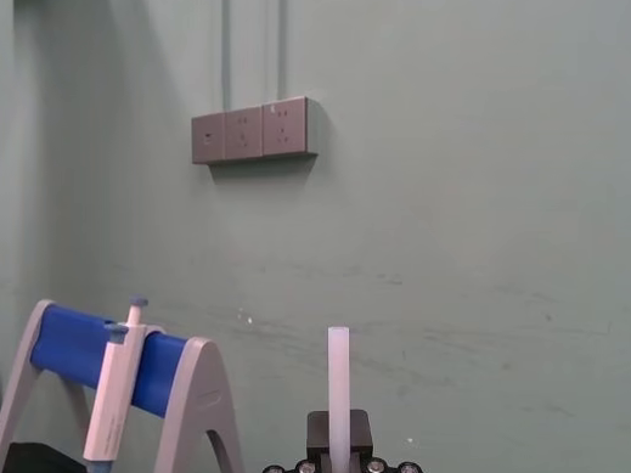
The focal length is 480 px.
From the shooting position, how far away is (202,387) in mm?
403

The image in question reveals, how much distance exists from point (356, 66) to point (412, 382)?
0.48 metres

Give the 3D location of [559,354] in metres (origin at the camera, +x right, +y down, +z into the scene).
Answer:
(0.301, 0.146, 0.586)

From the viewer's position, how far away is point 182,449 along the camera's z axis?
387 millimetres

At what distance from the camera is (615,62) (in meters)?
0.56

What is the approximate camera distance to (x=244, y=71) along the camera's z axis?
0.86 metres

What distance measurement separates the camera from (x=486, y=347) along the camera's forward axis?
2.080 ft

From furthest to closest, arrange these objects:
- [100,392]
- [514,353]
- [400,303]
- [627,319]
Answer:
[400,303] → [514,353] → [627,319] → [100,392]

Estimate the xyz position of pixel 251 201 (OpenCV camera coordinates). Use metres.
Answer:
(-0.115, -0.063, 0.858)

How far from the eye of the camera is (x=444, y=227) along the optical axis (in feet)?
2.19

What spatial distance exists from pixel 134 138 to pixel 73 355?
648 millimetres

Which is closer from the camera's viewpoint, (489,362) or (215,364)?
(215,364)

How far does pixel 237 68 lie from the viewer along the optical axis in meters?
0.87

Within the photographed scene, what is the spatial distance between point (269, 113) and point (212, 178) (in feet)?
0.65

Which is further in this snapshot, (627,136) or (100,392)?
(627,136)

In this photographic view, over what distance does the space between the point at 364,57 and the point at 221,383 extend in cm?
53.0

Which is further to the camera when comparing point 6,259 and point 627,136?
point 6,259

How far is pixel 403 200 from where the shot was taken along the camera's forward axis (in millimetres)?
699

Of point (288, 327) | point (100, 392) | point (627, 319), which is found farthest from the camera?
point (288, 327)

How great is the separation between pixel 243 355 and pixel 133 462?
43.4cm

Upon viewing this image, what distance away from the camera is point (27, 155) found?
1.31m

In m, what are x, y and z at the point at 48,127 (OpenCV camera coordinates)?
(-0.699, -0.286, 1.242)

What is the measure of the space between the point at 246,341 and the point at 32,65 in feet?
3.29
